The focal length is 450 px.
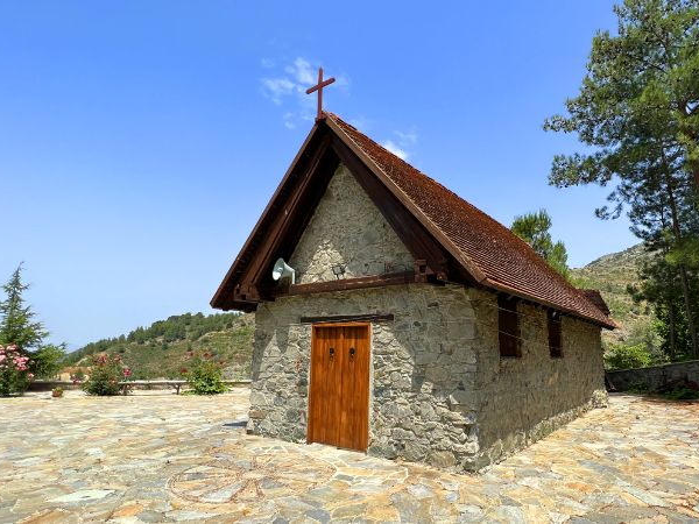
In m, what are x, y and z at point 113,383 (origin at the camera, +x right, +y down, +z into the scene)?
(-10.39, 5.35, 19.56)

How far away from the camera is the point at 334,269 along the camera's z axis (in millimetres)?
9068

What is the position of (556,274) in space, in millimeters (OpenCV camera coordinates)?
(7444, 438, 16139)

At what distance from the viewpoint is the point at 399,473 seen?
6.86m

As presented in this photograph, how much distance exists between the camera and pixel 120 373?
65.6ft

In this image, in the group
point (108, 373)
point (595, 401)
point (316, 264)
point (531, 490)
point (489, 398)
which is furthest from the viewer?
point (108, 373)

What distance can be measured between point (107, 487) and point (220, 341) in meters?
34.0

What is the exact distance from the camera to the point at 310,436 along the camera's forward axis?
29.0ft

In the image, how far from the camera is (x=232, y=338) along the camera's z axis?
130 feet

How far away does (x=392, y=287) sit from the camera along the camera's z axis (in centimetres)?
822

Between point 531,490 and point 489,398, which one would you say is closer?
point 531,490

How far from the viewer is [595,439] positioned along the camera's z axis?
9.56 meters

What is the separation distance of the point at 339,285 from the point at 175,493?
441cm

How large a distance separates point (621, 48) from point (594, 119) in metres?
3.04

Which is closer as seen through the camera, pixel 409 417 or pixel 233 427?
pixel 409 417

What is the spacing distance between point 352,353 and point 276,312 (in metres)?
2.24

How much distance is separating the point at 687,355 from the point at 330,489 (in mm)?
24990

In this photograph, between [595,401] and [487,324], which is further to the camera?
[595,401]

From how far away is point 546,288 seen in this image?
10.4 metres

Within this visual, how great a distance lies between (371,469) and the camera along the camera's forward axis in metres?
7.06

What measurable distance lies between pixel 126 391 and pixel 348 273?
16451 millimetres

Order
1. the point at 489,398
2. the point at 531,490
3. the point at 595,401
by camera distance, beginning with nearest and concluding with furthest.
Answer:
the point at 531,490
the point at 489,398
the point at 595,401

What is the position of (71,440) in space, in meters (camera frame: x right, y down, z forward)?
(-5.79, 3.72, 9.24)
